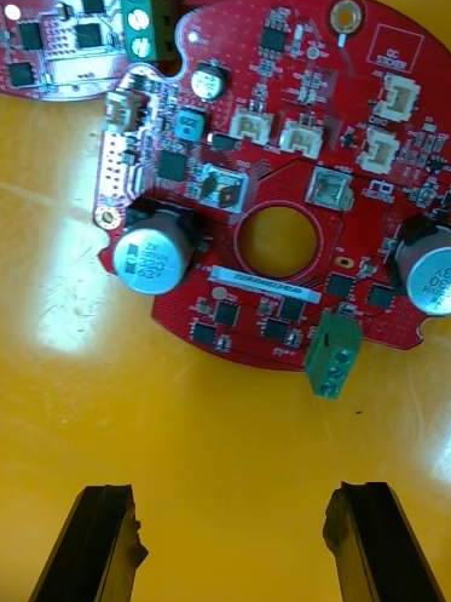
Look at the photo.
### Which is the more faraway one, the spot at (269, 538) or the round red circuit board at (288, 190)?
The spot at (269, 538).

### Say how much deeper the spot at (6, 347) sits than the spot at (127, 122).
40 millimetres.

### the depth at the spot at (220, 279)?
122 millimetres.

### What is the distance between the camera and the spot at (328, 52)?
94 millimetres.

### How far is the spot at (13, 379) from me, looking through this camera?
142 millimetres.

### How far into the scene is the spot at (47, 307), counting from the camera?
133 millimetres.

